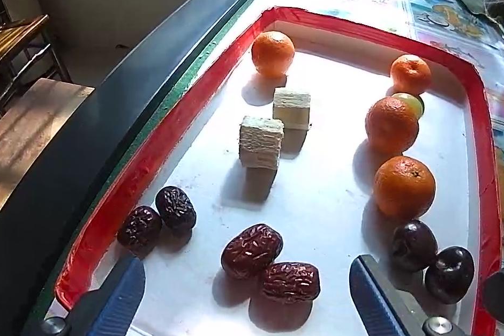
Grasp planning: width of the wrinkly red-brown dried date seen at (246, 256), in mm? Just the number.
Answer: 21
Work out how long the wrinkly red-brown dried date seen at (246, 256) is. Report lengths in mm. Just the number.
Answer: 32
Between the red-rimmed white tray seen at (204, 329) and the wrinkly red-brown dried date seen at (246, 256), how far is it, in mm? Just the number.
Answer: 43
